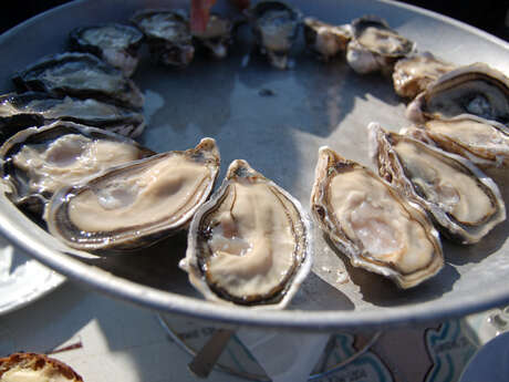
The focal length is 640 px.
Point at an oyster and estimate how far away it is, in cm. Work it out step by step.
Pixel: (135, 200)
Opposite edges: (51, 231), (217, 169)
Apparent span = sqrt((217 - 51)^2 + (231 - 169)^2) = 177 px
True span: about 9.0 cm
Distance from the camera = focal length * true span / apparent span = 640 * 9.0 / 177 = 32.5 cm
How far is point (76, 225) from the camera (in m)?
0.310
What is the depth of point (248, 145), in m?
0.407
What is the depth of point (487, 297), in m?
0.262
